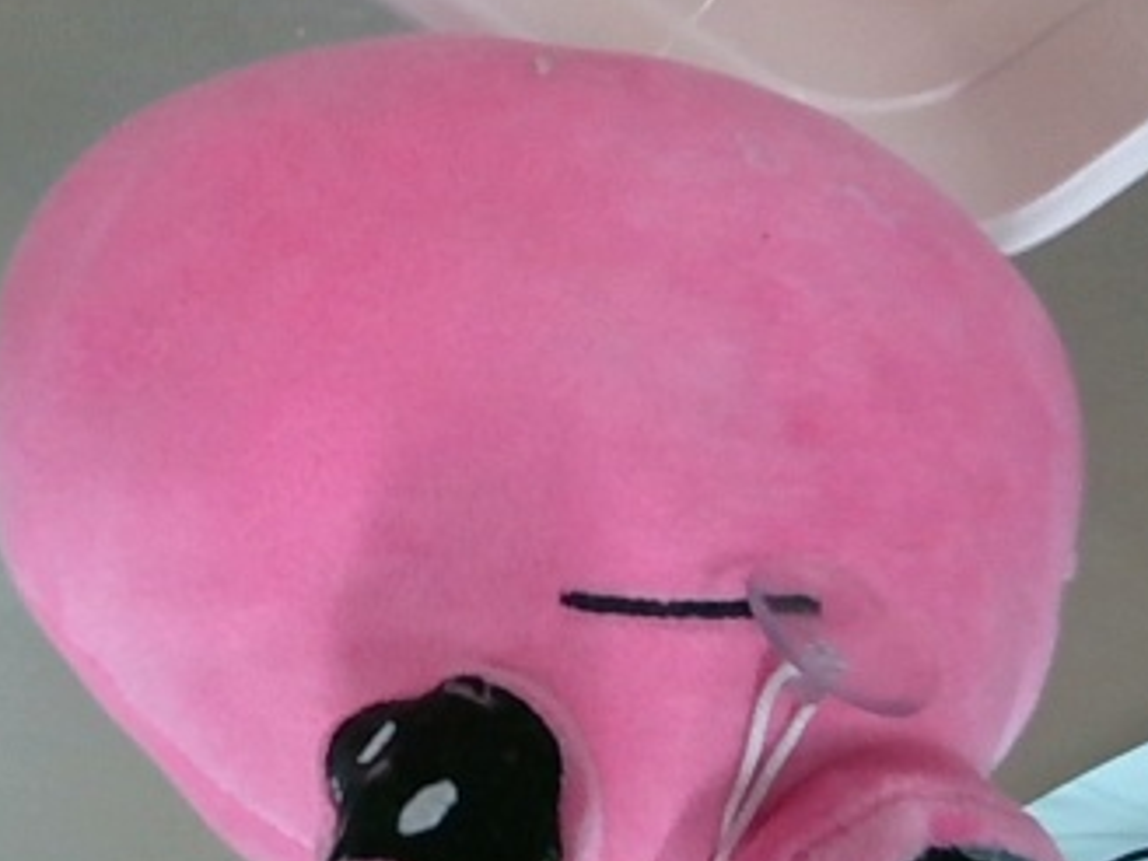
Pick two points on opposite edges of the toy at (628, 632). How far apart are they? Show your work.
Real span ~ 13.7 cm
Opposite edges: (116, 715), (1069, 561)
Span in pixels = sqrt((1069 - 116)**2 + (715 - 561)**2) = 965 px
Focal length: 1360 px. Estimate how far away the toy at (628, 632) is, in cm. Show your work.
Depth = focal length * real span / span in pixels = 1360 * 13.7 / 965 = 19.3 cm
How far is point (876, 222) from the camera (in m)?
0.19
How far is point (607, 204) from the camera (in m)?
0.17
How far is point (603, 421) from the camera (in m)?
0.17
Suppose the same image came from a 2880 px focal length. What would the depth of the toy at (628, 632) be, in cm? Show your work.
Depth = focal length * real span / span in pixels = 2880 * 13.7 / 965 = 40.9 cm
